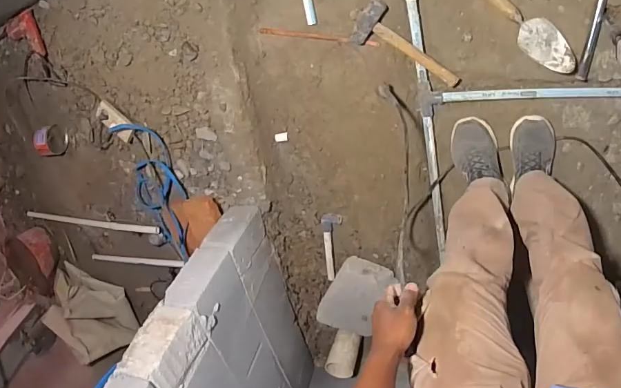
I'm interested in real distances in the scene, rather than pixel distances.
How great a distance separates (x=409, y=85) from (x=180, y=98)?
23.22 inches

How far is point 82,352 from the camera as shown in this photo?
1.515 meters

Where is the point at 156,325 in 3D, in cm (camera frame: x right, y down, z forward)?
(-33.3, 27.0, 81.7)

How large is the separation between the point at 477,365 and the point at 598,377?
182mm

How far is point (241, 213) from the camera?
1151mm

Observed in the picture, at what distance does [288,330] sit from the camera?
129.3 cm

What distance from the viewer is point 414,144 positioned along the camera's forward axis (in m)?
1.041

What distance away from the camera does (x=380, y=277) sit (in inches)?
47.29

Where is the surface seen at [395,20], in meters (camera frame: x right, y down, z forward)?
(0.183, -0.399, 0.908)

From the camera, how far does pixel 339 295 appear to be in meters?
1.271

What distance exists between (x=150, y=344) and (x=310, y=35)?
770 mm

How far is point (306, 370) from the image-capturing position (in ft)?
4.653

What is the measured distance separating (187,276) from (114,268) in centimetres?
76.7

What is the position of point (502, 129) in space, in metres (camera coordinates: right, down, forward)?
(0.467, -0.159, 0.953)

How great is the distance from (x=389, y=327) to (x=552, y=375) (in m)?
0.262

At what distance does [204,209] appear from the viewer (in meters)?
1.110

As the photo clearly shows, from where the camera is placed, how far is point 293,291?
1353mm
